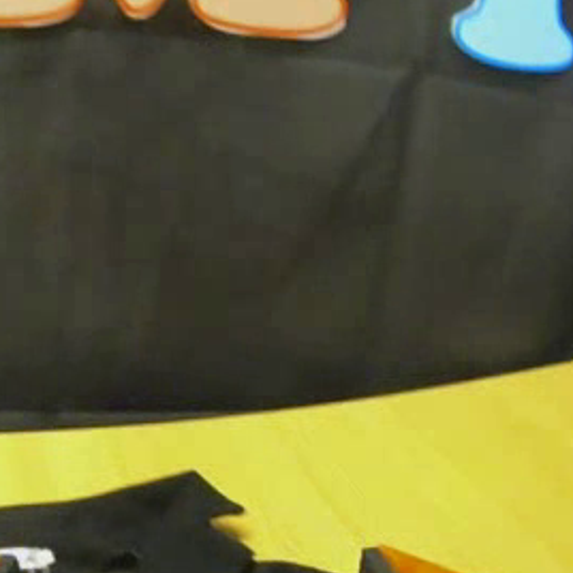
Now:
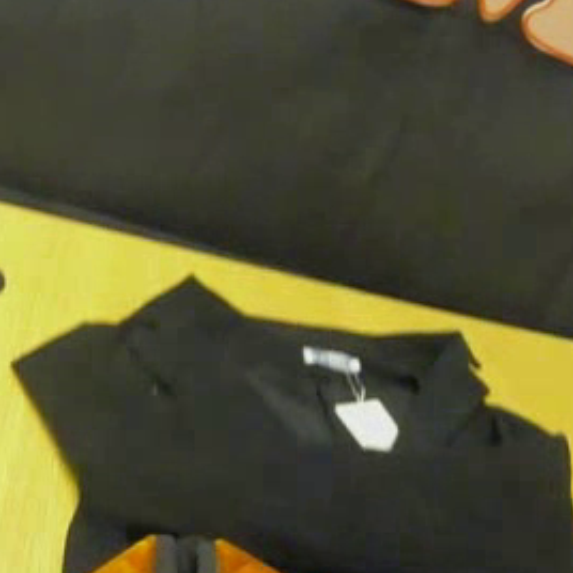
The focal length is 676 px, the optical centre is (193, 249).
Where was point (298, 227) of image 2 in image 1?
out of view
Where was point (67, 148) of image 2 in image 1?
out of view
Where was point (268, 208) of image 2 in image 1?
out of view
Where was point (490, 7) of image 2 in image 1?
out of view
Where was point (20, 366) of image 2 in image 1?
out of view
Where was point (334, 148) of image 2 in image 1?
out of view
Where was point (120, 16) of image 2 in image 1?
out of view
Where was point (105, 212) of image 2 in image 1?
out of view
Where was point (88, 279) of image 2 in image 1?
out of view
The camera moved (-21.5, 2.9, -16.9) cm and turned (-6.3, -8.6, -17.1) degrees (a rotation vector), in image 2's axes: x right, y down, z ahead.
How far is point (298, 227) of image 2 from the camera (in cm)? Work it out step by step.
Same point in image 1: out of view, so can't triangulate
Depth ≈ 73.7 cm
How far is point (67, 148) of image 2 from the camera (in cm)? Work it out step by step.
Same point in image 1: out of view, so can't triangulate
Depth ≈ 66.5 cm
